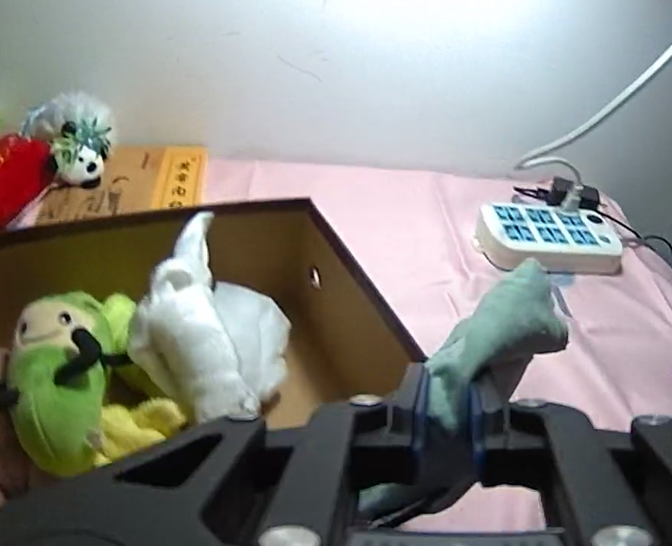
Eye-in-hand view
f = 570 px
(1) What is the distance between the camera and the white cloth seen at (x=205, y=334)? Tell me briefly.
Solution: Roughly 350 mm from the viewpoint.
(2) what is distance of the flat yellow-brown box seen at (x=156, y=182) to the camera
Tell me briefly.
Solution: 623 mm.
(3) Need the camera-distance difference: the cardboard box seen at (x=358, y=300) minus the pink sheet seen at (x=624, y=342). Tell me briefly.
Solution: Close to -123 mm.
